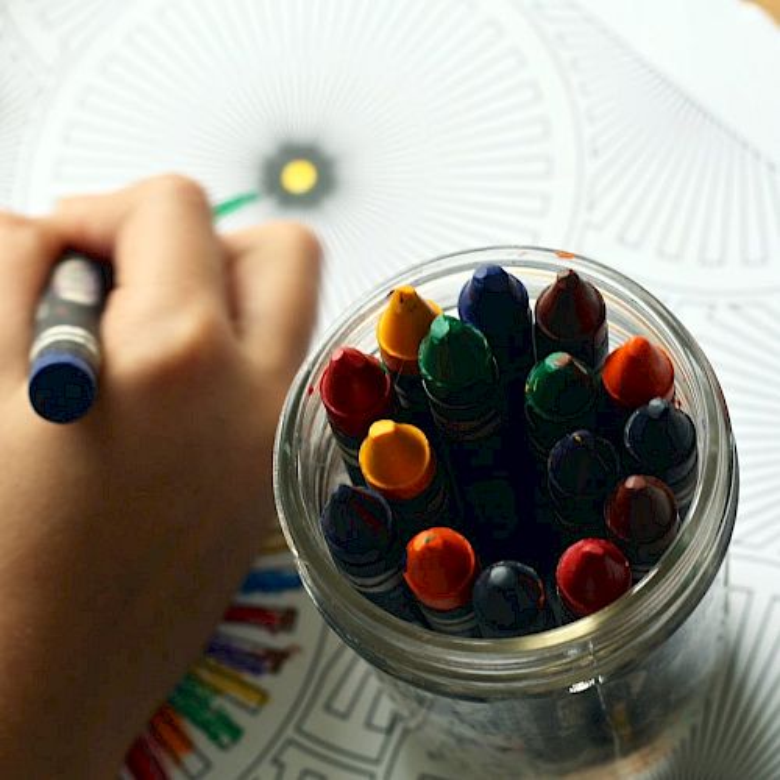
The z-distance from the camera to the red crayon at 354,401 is 0.24 m.
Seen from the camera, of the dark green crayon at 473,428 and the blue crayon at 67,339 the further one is the blue crayon.
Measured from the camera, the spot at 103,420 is 0.29 m away.
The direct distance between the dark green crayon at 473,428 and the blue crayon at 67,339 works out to 0.08 m.
